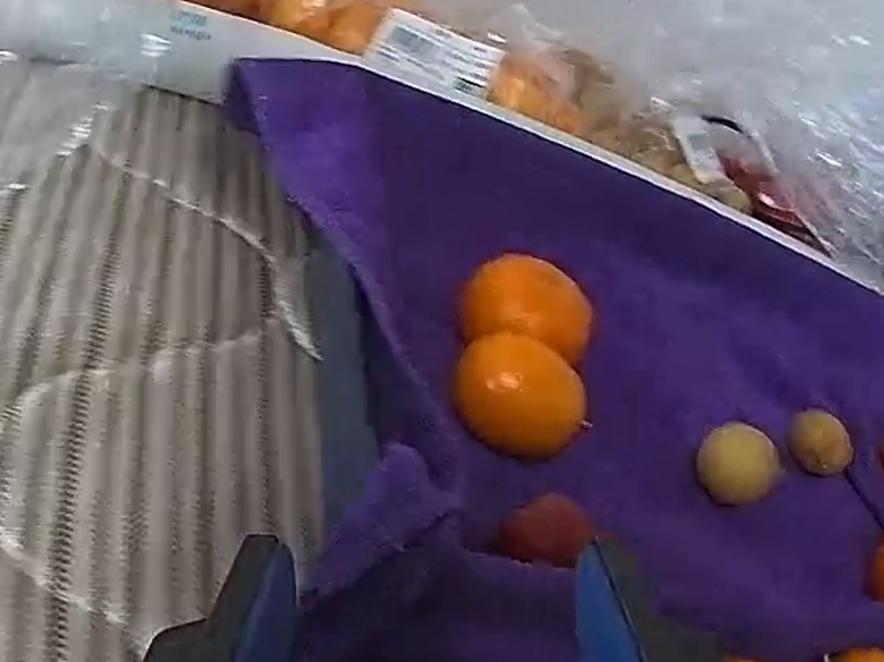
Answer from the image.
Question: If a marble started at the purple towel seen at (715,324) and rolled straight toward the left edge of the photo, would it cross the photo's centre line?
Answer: Yes

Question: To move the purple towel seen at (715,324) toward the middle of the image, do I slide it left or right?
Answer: Left

